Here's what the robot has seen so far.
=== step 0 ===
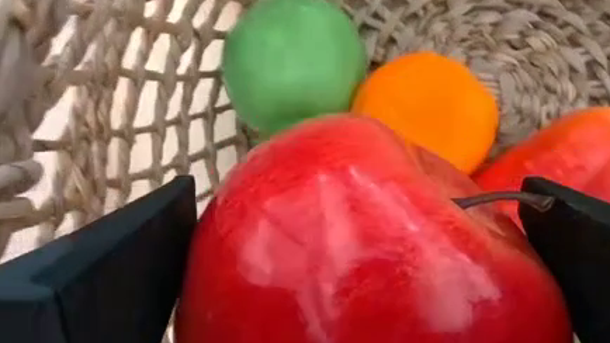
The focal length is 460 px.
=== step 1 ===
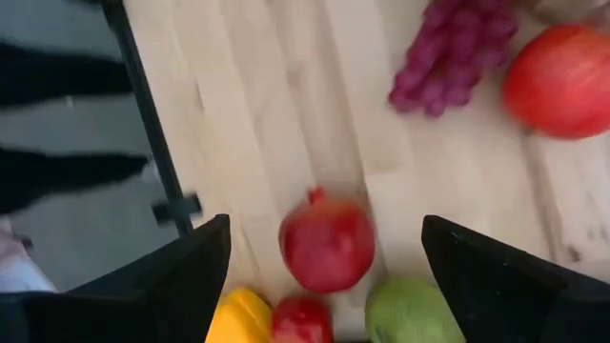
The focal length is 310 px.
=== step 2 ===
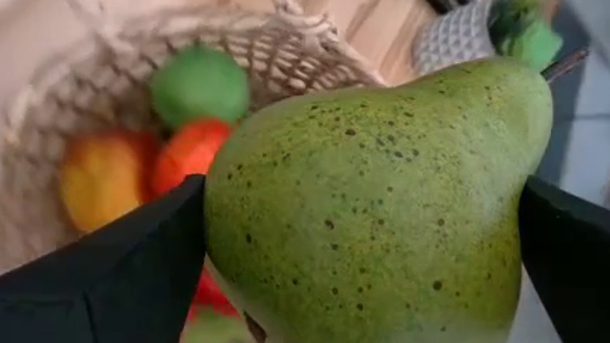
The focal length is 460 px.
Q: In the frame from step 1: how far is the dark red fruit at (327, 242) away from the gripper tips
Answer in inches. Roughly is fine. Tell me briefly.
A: 5 in from the fingertips.
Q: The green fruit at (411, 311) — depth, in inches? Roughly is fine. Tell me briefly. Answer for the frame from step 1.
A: 9 in.
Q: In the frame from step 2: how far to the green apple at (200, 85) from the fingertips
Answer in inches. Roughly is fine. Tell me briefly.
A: The gap is 12 in.
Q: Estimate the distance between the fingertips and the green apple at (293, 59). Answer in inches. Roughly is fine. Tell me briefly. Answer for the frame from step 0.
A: I estimate 5 in.
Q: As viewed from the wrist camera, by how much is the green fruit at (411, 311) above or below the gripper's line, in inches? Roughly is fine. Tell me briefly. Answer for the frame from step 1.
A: Approximately 5 in down.
